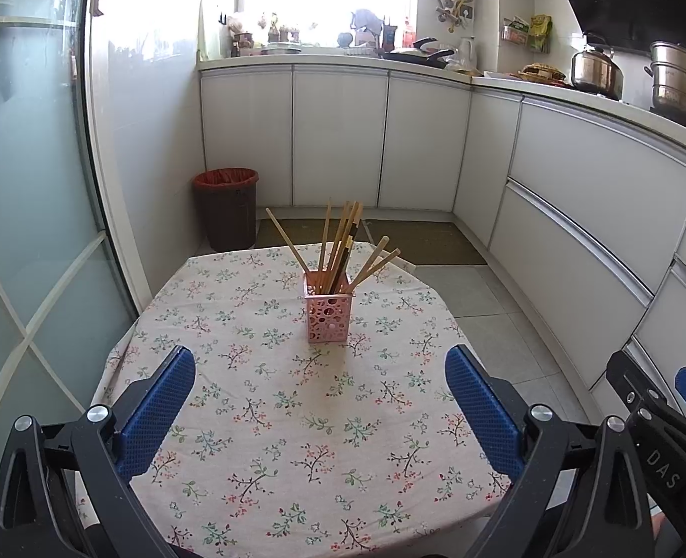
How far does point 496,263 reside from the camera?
1.18 meters

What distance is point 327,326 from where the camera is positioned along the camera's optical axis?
49.7 cm

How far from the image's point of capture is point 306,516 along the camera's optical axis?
0.918 ft

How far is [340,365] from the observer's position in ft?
1.57

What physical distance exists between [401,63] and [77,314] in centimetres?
135.0

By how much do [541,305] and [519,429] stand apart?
1.01m

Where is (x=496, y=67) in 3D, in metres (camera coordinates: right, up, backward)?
(0.875, 1.138, -1.249)

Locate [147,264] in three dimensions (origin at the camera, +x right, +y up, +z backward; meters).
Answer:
(-0.568, 0.037, -0.773)

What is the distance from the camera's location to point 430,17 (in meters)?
1.31

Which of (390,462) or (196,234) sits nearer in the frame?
(390,462)

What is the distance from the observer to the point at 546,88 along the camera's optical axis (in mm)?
665

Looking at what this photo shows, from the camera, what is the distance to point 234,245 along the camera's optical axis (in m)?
1.19

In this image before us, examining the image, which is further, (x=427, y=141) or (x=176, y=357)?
(x=427, y=141)

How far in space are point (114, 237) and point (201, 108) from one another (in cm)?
93.5

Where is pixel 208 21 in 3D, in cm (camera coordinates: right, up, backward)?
(-56.3, 110.8, -88.8)

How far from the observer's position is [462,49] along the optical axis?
1.34m

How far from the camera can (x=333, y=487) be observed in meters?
0.32

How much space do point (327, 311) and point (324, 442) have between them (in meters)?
0.20

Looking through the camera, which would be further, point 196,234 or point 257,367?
point 196,234

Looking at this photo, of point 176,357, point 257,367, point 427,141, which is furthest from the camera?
point 427,141

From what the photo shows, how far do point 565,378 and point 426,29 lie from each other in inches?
75.19

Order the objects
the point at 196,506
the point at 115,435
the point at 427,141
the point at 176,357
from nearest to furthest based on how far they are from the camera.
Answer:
1. the point at 115,435
2. the point at 176,357
3. the point at 196,506
4. the point at 427,141

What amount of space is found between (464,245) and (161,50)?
1467 millimetres
